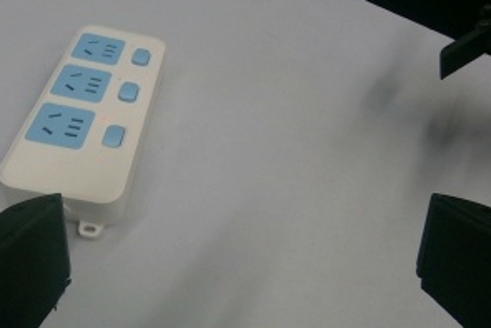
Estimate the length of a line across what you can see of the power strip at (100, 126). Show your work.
Actual size ≈ 7.6 cm
Opposite edges: (40, 95), (139, 147)
Size in the image = √((139 - 40)² + (147 - 95)²) = 112 px
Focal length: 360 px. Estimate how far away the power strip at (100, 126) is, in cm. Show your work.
Distance from the camera = focal length · actual size / size in the image = 360 · 7.6 / 112 = 24.4 cm
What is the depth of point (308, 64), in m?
0.369
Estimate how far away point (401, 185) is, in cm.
29.2
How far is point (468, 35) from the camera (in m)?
0.279
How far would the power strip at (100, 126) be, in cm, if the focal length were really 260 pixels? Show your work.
Distance from the camera = focal length · actual size / size in the image = 260 · 7.6 / 112 = 17.6 cm
